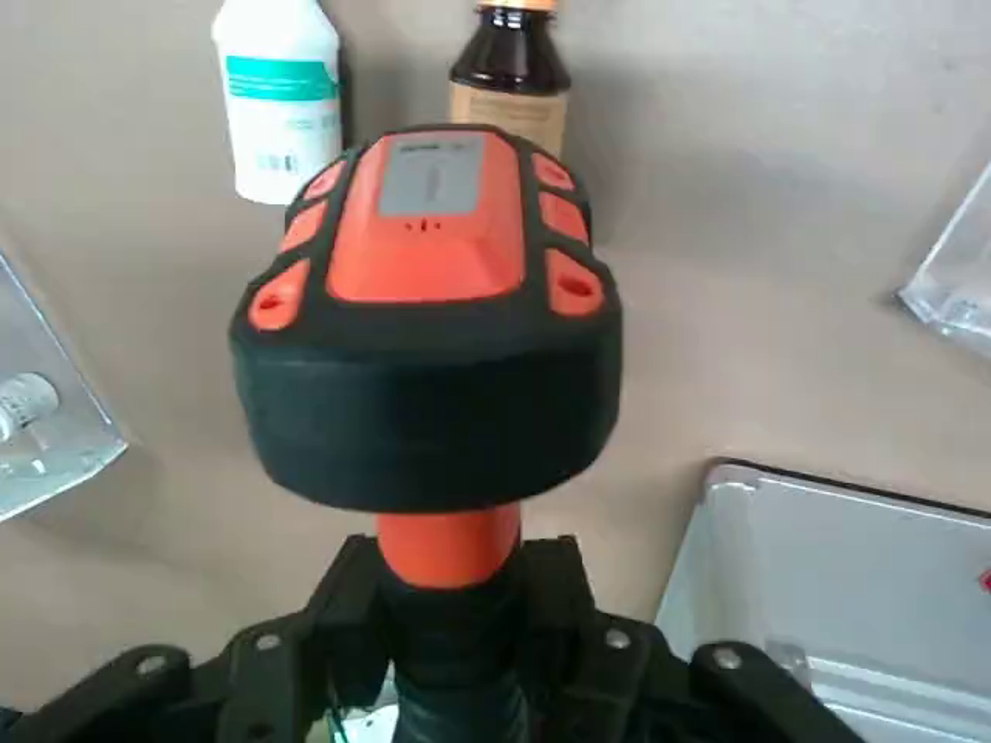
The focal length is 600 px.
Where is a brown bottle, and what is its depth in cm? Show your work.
Pixel: (510, 85)
Opposite edges: (449, 78), (569, 78)
Size in pixels = 569 - 449 = 120 px
Actual size ≈ 4.2 cm
Depth = focal length * actual size / size in pixels = 600 * 4.2 / 120 = 21.0 cm
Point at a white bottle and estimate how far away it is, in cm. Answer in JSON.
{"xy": [281, 92], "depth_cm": 22.2}
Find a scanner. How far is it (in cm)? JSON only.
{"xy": [428, 318], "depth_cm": 7.8}
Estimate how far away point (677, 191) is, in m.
0.25
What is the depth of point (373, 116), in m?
0.26
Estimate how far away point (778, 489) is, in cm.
28.8
